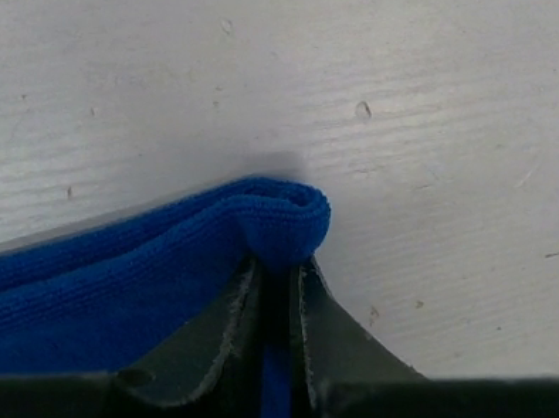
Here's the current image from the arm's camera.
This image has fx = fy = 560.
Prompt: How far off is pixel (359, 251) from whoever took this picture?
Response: 16 centimeters

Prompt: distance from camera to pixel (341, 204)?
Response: 16 centimeters

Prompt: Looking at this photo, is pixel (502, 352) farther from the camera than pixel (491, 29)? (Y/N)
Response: Y

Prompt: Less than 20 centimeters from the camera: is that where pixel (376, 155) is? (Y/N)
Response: Y

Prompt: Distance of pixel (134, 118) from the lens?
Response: 14 centimeters

